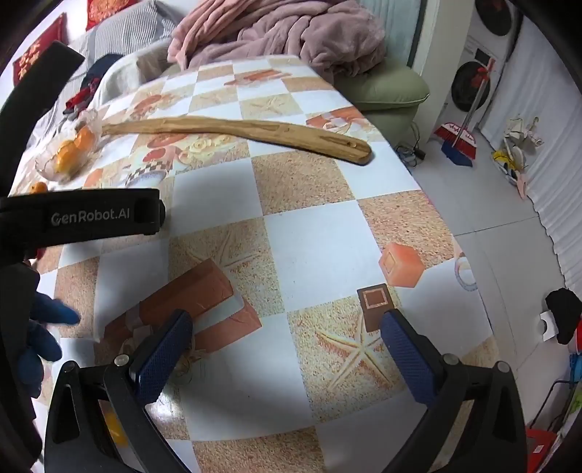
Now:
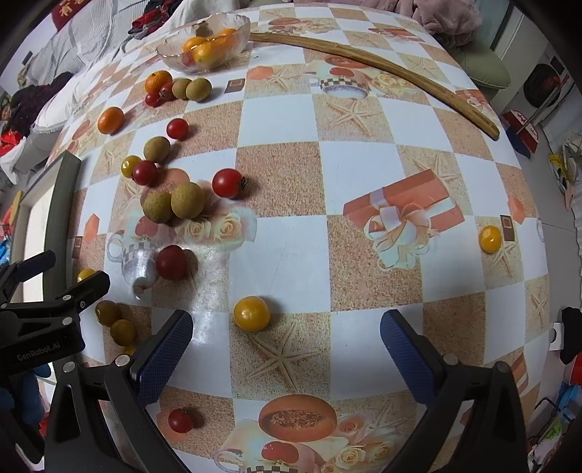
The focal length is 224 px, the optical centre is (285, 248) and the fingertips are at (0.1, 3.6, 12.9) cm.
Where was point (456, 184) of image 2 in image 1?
[253, 269]
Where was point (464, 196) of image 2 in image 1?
[267, 284]
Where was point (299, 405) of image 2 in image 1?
out of view
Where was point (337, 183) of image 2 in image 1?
[104, 302]
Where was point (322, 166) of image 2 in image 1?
[95, 284]
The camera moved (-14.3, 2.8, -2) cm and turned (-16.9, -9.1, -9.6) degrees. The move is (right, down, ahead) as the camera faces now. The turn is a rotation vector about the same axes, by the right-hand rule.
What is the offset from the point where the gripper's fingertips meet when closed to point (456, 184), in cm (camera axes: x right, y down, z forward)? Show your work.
Match in image 1: (253, 269)
Lens distortion: too large to triangulate
Estimated depth ~ 14.5 cm
Right of the camera ~ 14.6 cm
Down from the camera ~ -5.5 cm
From the fingertips = (right, down, depth) - fingertips = (14.6, -5.5, 14.5) - (0.1, 3.6, 12.9) = (14.5, -9.1, 1.6) cm
If I closed now, would that point be between the fingertips? no
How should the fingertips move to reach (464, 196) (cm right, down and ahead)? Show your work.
Match in image 1: (267, 284)
Lens distortion: too large to triangulate
Estimated depth ~ 14.2 cm
Right of the camera ~ 15.2 cm
Down from the camera ~ -4.4 cm
From the fingertips = (right, down, depth) - fingertips = (15.2, -4.4, 14.2) - (0.1, 3.6, 12.9) = (15.1, -8.0, 1.3) cm
If I closed now, would that point be between the fingertips? no
